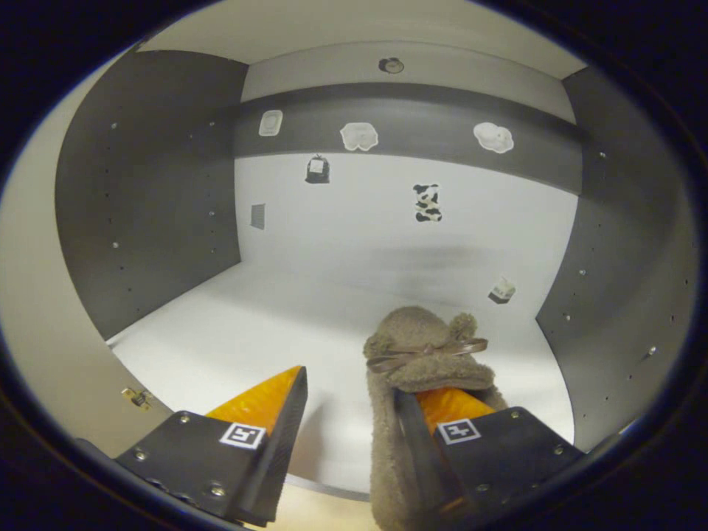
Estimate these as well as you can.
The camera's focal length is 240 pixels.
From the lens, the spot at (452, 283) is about 29.8 cm away.
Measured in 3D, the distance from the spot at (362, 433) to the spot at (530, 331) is 27.1 cm.
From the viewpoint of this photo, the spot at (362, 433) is 14.2 cm away.
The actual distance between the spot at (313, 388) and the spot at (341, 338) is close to 7.7 cm.
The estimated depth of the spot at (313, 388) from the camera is 18.2 cm.
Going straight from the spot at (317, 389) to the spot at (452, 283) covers 22.4 cm.
